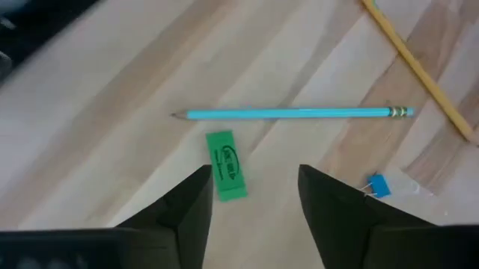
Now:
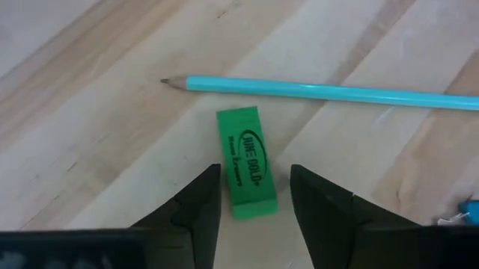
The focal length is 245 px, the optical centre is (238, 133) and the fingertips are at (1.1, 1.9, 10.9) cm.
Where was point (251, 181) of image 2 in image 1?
[229, 177]
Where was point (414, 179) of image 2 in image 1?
[338, 164]
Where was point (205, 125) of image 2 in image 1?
[200, 142]
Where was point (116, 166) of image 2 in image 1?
[146, 171]
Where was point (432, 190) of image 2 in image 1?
[350, 171]
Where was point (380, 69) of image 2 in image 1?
[315, 93]
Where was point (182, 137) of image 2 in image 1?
[186, 150]
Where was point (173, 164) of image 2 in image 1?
[181, 168]
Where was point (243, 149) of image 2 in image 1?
[223, 157]
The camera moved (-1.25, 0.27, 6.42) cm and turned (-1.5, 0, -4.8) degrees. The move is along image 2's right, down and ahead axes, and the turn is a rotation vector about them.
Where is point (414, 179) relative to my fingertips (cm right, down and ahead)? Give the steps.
Match in image 1: (338, 164)
Lens distortion: small
Without the rotation = (338, 164) rotated by (1.5, 0, 4.8) degrees = (335, 166)
Shift in x = 335 - 414 = -79 px
Pixels from centre = 335 - 238 = 97 px
Depth = (focal length * move right - pixels from centre * move ahead) / shift = (245 * (-1.25) - 97 * 6.42) / (-79) = (-306.25 - 622.74) / (-79) = -928.99 / (-79) = 11.8 cm
Right of the camera = (x - centre x) * depth / focal length = (414 - 238) * 11.8 / 245 = 8.5 cm
Down from the camera = (y - centre y) * depth / focal length = (179 - 133) * 11.8 / 245 = 2.2 cm
From the fingertips = (right, down, depth) - fingertips = (8.5, 2.2, 11.8) - (1.1, 1.9, 10.9) = (7.4, 0.3, 0.9) cm
Would the fingertips close on that exact spot? no
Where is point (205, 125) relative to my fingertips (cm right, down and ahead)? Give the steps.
Match in image 1: (200, 142)
Lens distortion: small
Without the rotation = (200, 142) rotated by (1.5, 0, 4.8) degrees = (200, 132)
Shift in y = 132 - 125 = 7 px, too small to triangulate
Estimated depth ≈ 11.3 cm
Right of the camera = (x - centre x) * depth / focal length = (205 - 238) * 11.3 / 245 = -1.5 cm
Down from the camera = (y - centre y) * depth / focal length = (125 - 133) * 11.3 / 245 = -0.4 cm
From the fingertips = (right, down, depth) - fingertips = (-1.5, -0.4, 11.3) - (1.1, 1.9, 10.9) = (-2.6, -2.3, 0.4) cm
Would the fingertips close on that exact spot? no
